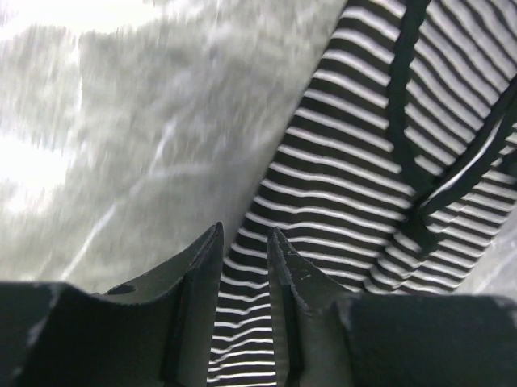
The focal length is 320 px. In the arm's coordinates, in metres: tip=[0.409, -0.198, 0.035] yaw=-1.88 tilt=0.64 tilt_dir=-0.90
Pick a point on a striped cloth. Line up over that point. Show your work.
Striped cloth: pixel (388, 187)
Where the gripper would land: (230, 215)
Error right in the image ~ 0.098 m
Error up in the image ~ 0.007 m
Image right, in the arm's axes = (cos(yaw), sin(yaw)) = (cos(-1.88), sin(-1.88)) = (-0.304, -0.953)
Image up, in the arm's axes = (-sin(yaw), cos(yaw)) = (0.953, -0.304)
Move = error right * image right + error up * image up = 0.098 * (-0.304, -0.953) + 0.007 * (0.953, -0.304) = (-0.023, -0.096) m
Target = tip + move = (0.409, -0.198) + (-0.023, -0.096) = (0.386, -0.294) m
Distance to move = sqrt((-0.023)**2 + (-0.096)**2) = 0.099 m
Lined up to begin with (within 0.02 m)? 0.099 >= 0.02, so no
